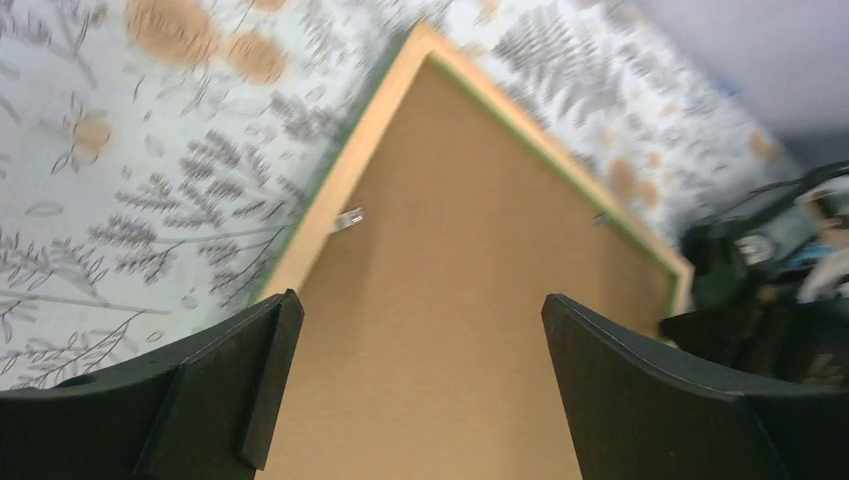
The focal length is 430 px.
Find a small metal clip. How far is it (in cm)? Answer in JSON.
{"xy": [348, 219], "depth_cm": 24.3}
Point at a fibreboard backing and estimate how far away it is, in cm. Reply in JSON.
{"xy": [422, 397], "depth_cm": 25.7}
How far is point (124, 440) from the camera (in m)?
0.064
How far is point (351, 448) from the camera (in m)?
0.232
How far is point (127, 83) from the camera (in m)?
0.200
